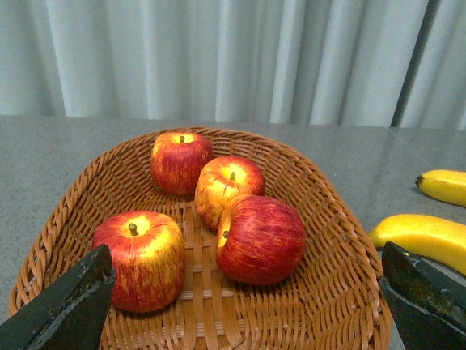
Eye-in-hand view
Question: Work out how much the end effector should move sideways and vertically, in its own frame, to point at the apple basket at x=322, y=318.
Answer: Shift 6.8 cm right and 12.6 cm down.

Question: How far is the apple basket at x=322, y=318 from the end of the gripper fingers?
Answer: It's 15.9 cm.

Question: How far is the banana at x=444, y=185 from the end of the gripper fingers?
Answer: It's 40.4 cm.

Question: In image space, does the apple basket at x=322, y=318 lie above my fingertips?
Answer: No.

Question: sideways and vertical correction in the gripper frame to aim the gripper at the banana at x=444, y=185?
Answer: Shift 27.9 cm right and 13.3 cm down.

